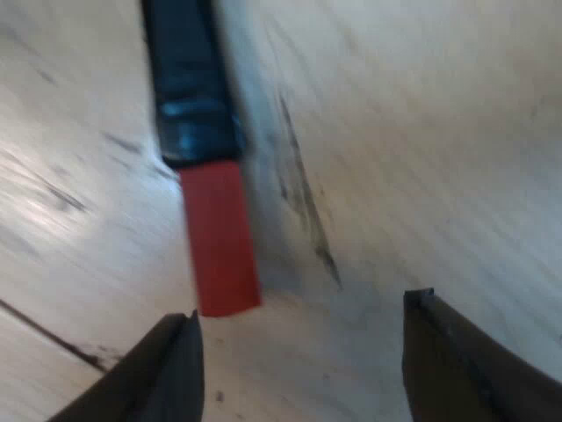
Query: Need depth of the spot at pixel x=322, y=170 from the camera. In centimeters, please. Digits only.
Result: 19.1
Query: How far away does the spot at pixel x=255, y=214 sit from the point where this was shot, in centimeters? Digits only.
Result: 19.2
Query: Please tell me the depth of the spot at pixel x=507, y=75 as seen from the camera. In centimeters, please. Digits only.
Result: 19.0
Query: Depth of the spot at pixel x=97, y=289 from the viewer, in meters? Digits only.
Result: 0.192
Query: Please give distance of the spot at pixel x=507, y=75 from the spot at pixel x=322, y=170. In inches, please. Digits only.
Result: 2.9
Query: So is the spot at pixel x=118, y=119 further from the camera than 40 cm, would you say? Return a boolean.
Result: False
